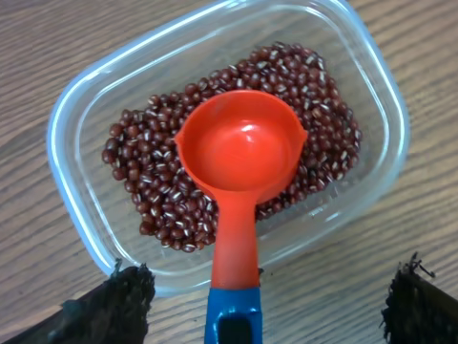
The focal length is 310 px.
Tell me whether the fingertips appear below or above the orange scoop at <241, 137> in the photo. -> The fingertips appear below the orange scoop at <241, 137> in the photo.
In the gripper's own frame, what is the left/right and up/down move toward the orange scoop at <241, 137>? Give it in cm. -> Adjust 1.9 centimetres to the left and 1.4 centimetres up.
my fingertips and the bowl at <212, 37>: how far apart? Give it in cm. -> The bowl at <212, 37> is 12.1 centimetres away.
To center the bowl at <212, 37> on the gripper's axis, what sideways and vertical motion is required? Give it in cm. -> To line the gripper up with the bowl at <212, 37> in its own frame, it should move 3.1 centimetres to the left and 6.7 centimetres up.
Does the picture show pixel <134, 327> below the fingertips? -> Yes.
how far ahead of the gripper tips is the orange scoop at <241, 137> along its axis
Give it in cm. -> 10.1 centimetres more.
